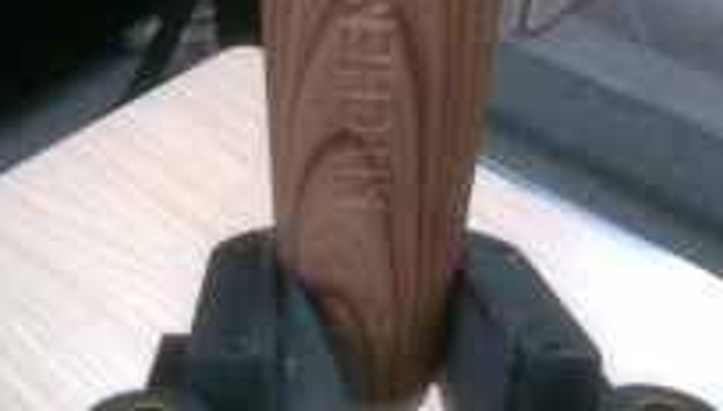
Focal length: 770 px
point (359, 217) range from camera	8.7 centimeters.
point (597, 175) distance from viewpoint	166.6 centimeters.
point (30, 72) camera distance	128.8 centimeters.
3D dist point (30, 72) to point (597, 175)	113.6 centimeters.
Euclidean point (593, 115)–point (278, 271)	180.1 centimeters.
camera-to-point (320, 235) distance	8.9 centimeters.
